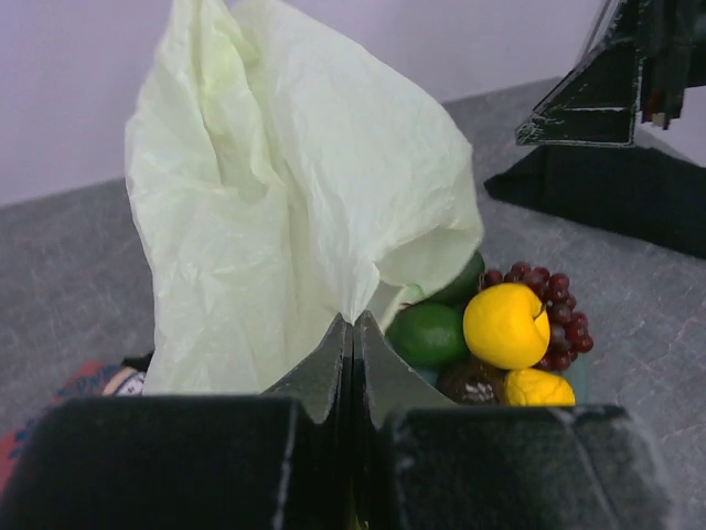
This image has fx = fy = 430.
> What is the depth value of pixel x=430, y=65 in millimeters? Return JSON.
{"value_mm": 758}
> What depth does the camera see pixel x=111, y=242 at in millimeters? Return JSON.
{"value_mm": 558}
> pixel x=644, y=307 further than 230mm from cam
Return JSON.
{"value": true}
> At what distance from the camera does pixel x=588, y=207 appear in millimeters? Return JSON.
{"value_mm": 610}
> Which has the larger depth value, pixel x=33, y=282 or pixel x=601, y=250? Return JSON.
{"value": "pixel x=601, y=250"}
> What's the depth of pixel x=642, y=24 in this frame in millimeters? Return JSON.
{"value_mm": 246}
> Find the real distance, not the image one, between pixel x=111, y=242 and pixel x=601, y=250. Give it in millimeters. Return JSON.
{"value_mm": 657}
